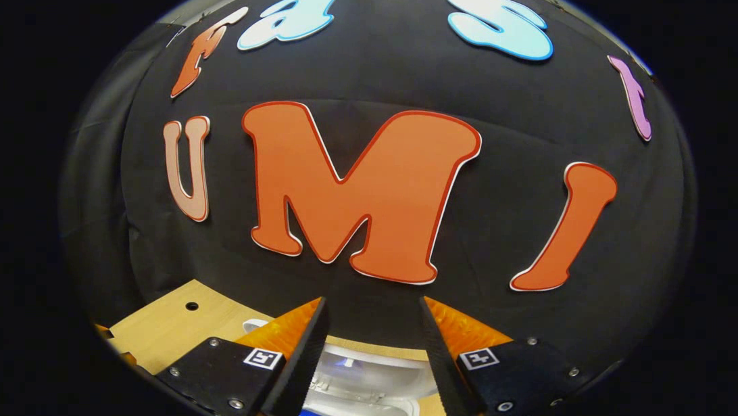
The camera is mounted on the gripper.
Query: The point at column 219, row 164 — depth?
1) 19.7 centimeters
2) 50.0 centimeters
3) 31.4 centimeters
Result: 3
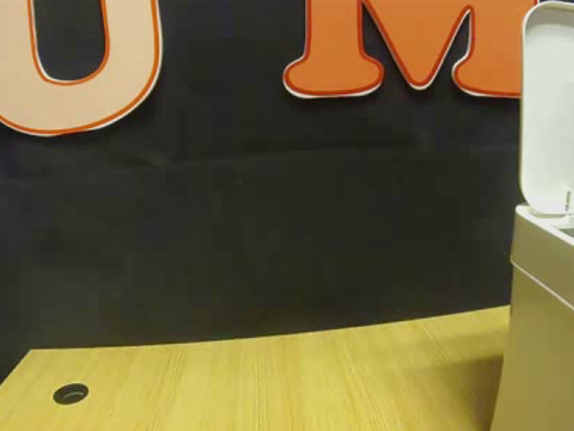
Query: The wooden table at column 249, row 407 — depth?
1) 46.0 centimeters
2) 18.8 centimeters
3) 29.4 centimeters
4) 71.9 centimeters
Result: 1
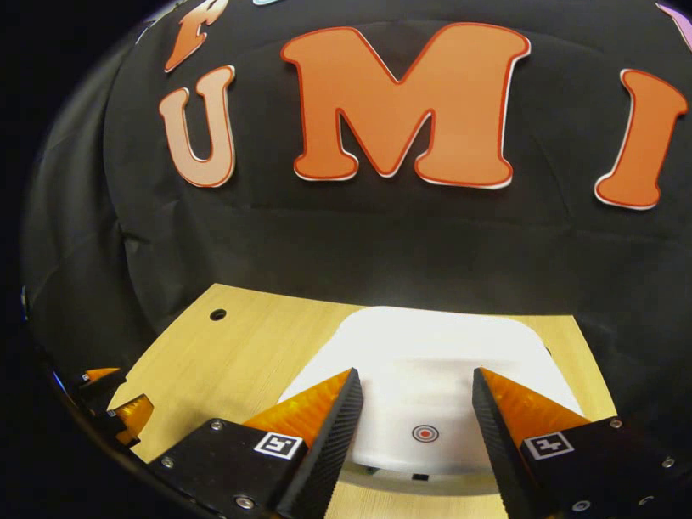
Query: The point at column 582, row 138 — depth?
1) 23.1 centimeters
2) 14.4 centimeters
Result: 1
